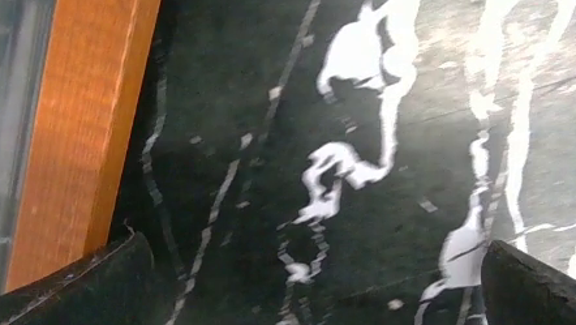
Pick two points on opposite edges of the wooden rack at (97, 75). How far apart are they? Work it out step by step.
True size: about 2.2 cm
Opposite edges: (43, 68), (140, 87)
Size in pixels = sqrt((140 - 43)^2 + (87 - 68)^2) = 99 px
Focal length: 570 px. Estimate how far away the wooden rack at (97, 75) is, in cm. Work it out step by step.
Distance from the camera = focal length * true size / size in pixels = 570 * 2.2 / 99 = 12.7 cm
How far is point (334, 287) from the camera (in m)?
0.156
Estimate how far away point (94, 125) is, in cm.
12.9
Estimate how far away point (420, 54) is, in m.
0.141
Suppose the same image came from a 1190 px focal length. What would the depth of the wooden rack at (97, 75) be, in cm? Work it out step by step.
Distance from the camera = focal length * true size / size in pixels = 1190 * 2.2 / 99 = 26.4 cm
